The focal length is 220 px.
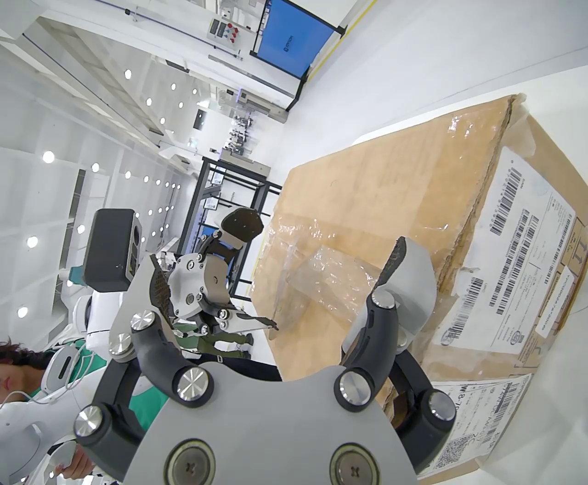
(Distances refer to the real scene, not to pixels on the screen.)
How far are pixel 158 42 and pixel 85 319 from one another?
353.5cm

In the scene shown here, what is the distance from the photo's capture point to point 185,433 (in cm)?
4.9

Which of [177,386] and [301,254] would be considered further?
[301,254]

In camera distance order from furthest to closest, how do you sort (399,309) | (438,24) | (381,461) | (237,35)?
(237,35) → (438,24) → (399,309) → (381,461)

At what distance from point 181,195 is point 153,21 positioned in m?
3.47

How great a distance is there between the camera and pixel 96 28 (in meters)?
2.20

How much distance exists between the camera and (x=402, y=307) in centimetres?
8.3

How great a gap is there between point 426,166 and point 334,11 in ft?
11.51

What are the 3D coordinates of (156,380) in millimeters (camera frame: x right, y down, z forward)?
(-37, 42, 62)

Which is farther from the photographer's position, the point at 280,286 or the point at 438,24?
the point at 438,24

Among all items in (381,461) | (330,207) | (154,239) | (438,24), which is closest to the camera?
(381,461)

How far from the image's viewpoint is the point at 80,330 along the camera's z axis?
0.27m

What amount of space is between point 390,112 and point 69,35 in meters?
3.81

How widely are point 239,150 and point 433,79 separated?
4.17m

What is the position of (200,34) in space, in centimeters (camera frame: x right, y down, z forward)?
(-105.9, -255.3, 260.4)

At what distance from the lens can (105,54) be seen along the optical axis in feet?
9.28

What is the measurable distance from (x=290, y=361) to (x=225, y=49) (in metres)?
3.78

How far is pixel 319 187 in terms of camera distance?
0.25m

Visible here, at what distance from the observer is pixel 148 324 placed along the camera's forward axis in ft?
0.25

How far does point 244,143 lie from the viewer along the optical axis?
4682 millimetres

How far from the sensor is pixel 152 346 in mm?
69

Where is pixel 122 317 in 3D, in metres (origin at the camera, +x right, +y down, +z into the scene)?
(-0.064, 0.032, 0.085)

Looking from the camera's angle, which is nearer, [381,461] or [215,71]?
[381,461]
